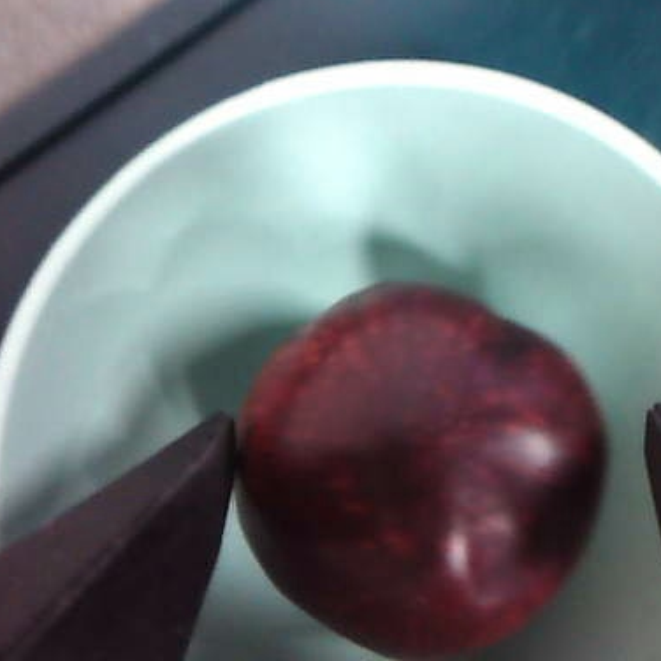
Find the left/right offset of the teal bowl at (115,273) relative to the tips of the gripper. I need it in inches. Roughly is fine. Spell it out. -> left: two inches
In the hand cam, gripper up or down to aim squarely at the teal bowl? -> up
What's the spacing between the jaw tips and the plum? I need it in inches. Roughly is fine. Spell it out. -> one inch
